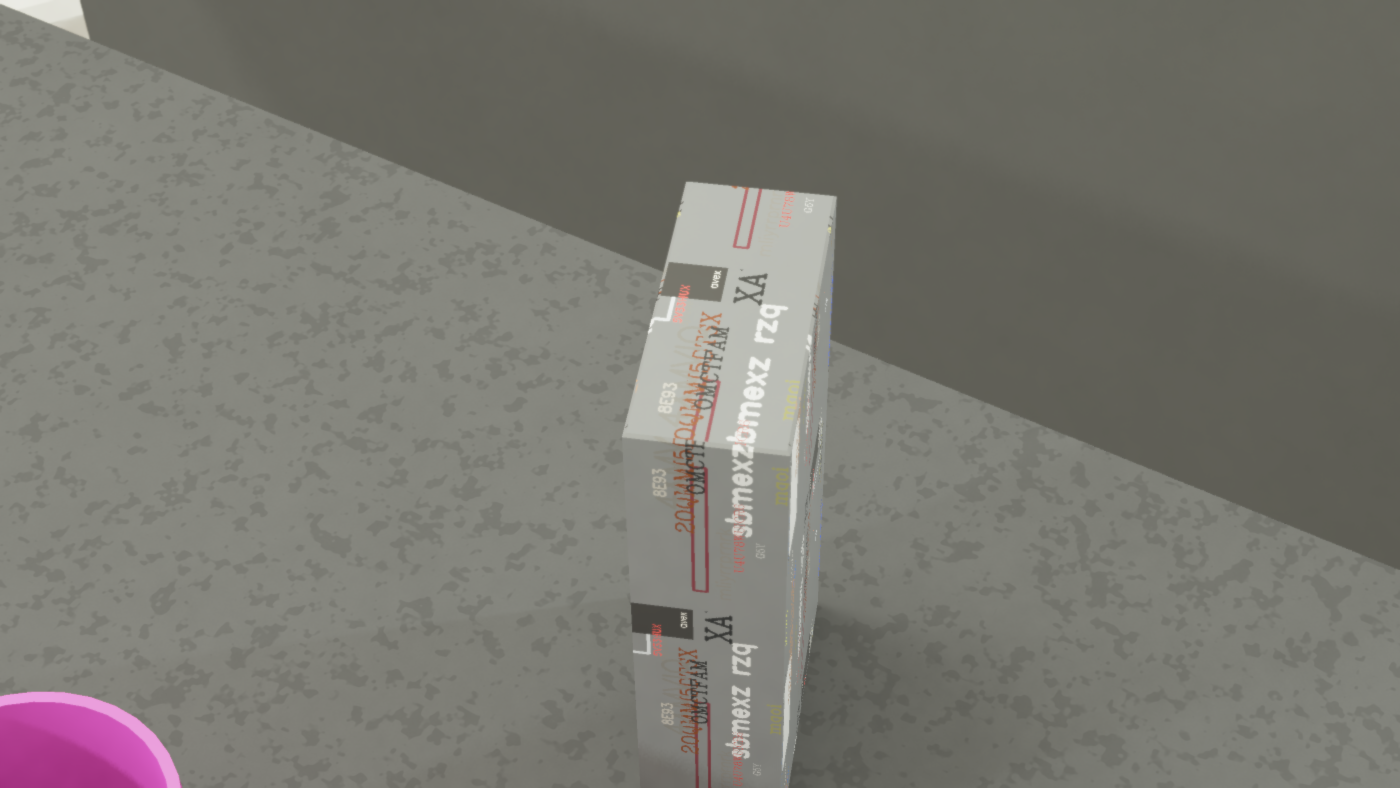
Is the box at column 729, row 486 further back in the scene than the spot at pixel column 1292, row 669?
no
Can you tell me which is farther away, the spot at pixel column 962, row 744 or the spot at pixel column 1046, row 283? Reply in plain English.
Looking at the spot at pixel column 962, row 744 and the spot at pixel column 1046, row 283, the one further back is the spot at pixel column 1046, row 283.
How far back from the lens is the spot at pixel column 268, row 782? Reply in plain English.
The depth at the spot at pixel column 268, row 782 is 0.63 m.
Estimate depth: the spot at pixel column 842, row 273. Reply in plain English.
The camera is separated from the spot at pixel column 842, row 273 by 1.12 m.
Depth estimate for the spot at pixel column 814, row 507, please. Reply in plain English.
Measured from the camera, the spot at pixel column 814, row 507 is 0.61 m away.
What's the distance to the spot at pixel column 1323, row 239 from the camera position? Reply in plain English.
In camera coordinates, the spot at pixel column 1323, row 239 has a depth of 0.95 m.
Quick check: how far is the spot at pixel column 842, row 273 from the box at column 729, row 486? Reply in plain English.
Going straight from the spot at pixel column 842, row 273 to the box at column 729, row 486 covers 0.63 m.
